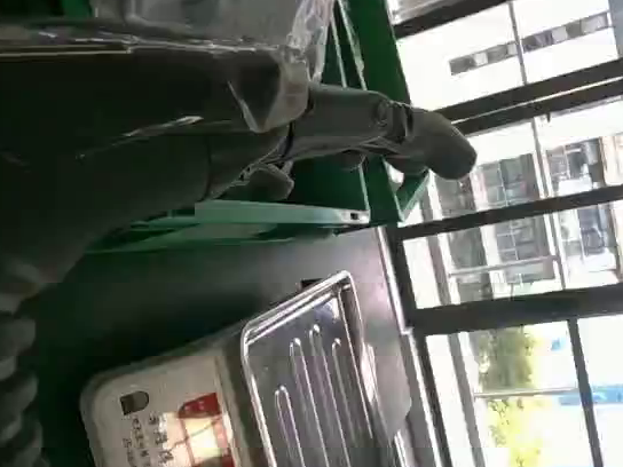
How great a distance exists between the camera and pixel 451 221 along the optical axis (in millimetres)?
3103

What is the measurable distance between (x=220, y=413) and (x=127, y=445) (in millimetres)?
65

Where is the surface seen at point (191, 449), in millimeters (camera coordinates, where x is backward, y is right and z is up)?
(-354, -85, -155)

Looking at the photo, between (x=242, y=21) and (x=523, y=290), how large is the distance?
9.652 ft

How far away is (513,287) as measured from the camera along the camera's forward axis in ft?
9.648

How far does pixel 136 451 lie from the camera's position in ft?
1.112

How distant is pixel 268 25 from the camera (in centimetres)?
35.8

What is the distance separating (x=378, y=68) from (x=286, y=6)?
56.5 cm

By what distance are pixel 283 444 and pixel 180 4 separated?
0.346 meters

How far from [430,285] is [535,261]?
0.711 metres

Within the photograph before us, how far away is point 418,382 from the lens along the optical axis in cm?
335.3

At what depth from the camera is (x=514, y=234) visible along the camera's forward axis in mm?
2902

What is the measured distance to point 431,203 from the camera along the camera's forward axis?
10.431 ft

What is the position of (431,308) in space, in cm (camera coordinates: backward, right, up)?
(-326.7, 81.5, -51.0)

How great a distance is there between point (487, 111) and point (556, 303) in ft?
3.981

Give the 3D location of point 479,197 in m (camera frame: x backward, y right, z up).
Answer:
(-2.989, 1.046, 0.224)

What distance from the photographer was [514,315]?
2.952 metres

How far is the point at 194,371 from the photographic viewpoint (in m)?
0.360
